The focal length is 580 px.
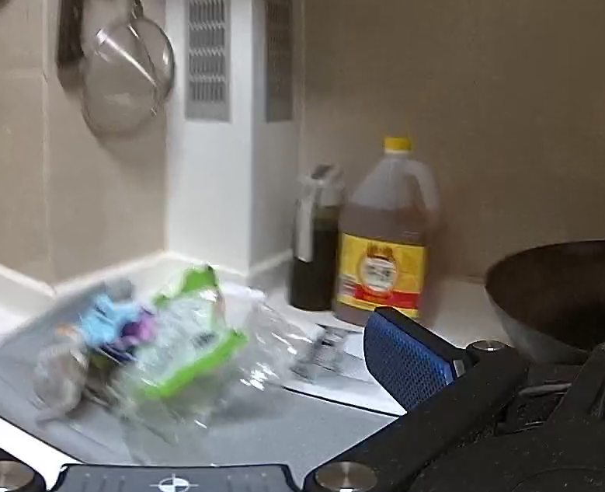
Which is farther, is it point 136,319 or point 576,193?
point 576,193

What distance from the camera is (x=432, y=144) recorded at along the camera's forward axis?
31.02 inches

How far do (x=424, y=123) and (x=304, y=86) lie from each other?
0.194m

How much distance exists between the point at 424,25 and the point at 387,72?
0.086 metres

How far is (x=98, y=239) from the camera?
29.17 inches

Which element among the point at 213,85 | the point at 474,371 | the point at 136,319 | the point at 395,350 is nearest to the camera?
the point at 474,371

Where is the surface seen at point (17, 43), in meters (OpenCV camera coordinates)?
(-0.348, -0.248, 0.625)

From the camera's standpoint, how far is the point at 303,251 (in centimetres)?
79.0

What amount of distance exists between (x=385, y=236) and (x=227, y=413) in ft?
1.037

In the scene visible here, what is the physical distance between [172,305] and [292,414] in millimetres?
165

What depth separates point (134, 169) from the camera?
77.5cm

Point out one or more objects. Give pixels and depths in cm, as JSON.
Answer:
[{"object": "strainer", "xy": [127, 86], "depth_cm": 68.1}]

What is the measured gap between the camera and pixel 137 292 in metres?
0.794

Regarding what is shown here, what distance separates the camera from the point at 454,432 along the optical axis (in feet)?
0.242

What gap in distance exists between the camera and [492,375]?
8.9 centimetres

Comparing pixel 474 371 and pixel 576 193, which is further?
pixel 576 193

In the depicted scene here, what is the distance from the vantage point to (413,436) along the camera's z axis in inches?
2.86

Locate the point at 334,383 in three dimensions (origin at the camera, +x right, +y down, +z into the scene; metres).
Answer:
(0.037, 0.145, 0.607)
